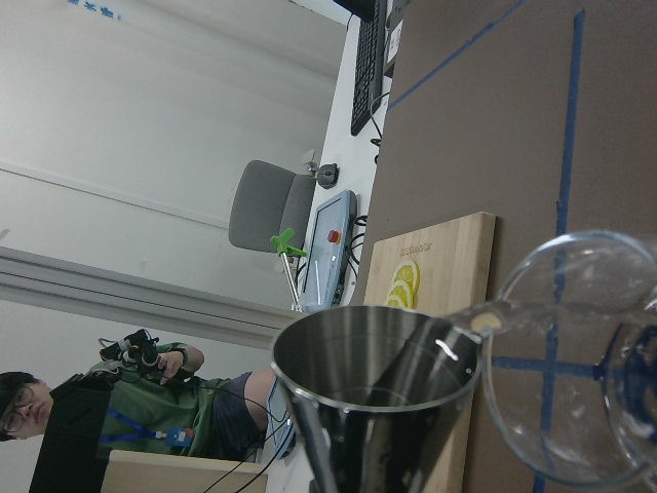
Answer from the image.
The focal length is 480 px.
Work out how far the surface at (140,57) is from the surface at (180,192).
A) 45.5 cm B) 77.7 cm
B) 77.7 cm

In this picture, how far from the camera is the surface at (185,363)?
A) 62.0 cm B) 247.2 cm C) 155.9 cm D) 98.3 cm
C) 155.9 cm

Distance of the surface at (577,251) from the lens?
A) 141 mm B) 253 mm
A) 141 mm

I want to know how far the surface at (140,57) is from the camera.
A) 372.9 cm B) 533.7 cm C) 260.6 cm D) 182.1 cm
C) 260.6 cm

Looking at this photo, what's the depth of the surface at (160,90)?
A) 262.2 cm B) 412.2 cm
A) 262.2 cm

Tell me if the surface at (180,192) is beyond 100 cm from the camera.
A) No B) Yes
B) Yes

